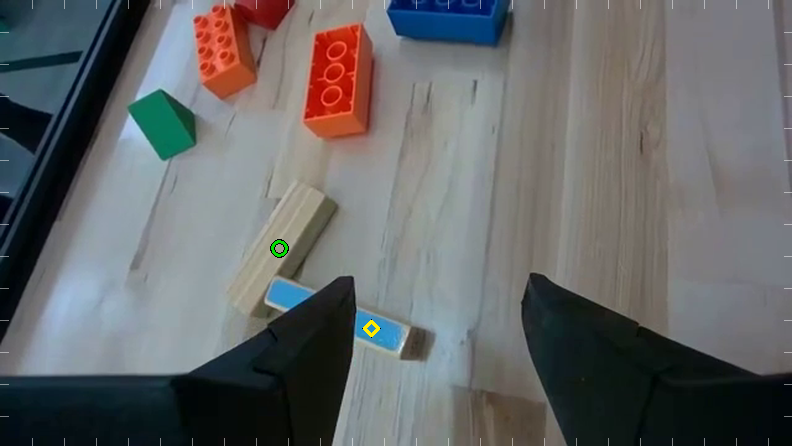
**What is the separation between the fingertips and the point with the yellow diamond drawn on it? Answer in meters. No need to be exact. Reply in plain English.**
The distance separating the point with the yellow diamond drawn on it from the fingertips is 0.07 metres.

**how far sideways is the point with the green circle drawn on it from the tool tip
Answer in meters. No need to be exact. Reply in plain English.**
Measured sideways from the fingers, the position of the point with the green circle drawn on it is 0.07 metres to the left.

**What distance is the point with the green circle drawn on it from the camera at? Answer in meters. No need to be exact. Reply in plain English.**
The range from the camera to the point with the green circle drawn on it is 0.21 metres.

